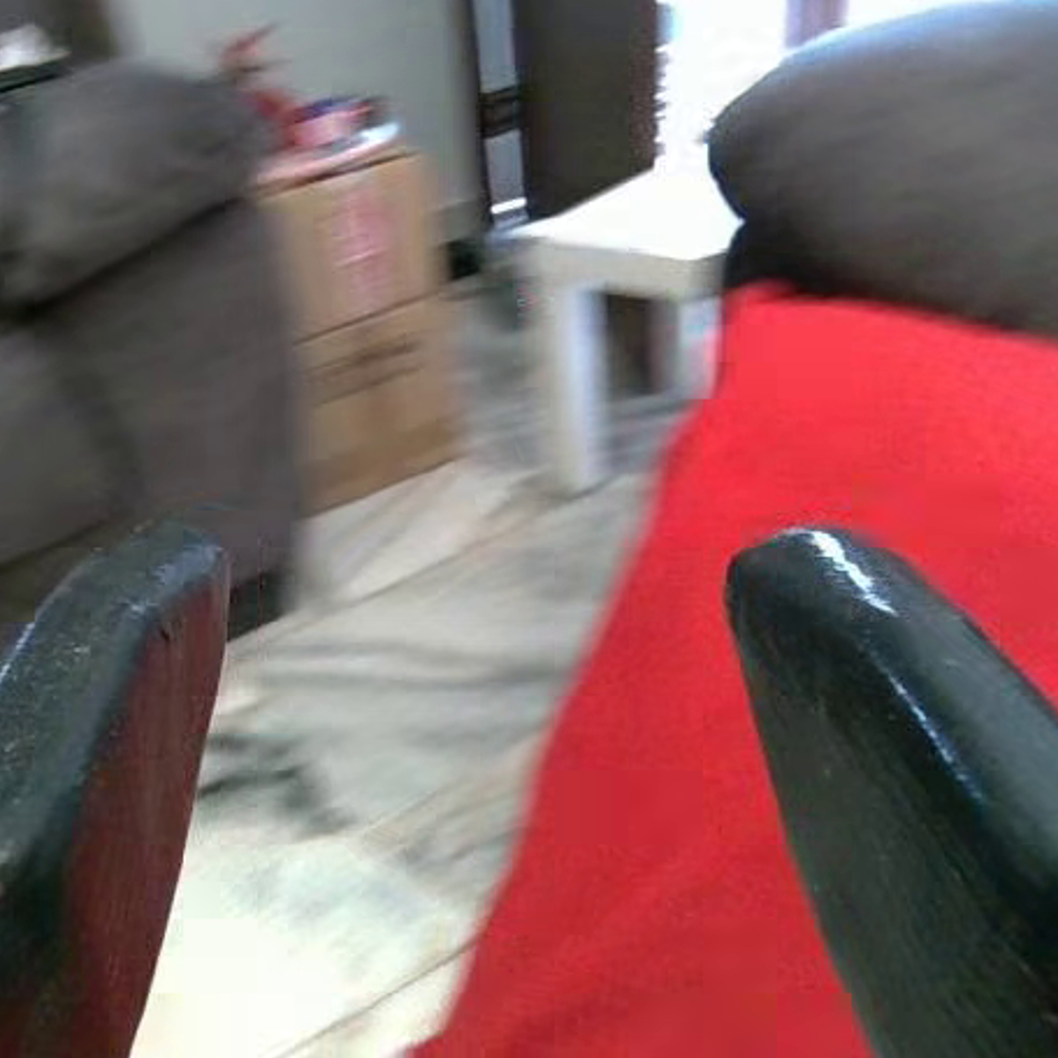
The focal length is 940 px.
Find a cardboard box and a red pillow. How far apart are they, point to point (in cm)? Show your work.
Cardboard box: pixel (356, 237), depth ~ 111.0 cm
Red pillow: pixel (912, 469), depth ~ 39.6 cm
Gap in the image plane ~ 41.2 cm
Depth gap = 111.0 - 39.6 = 71.4 cm
Straight-line distance = sqrt(gap in the image plane**2 + depth gap**2) = sqrt(41.2**2 + 71.4**2) = 82.4 cm
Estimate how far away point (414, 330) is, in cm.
119.4
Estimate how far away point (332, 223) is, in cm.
108.6
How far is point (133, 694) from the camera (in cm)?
6.7
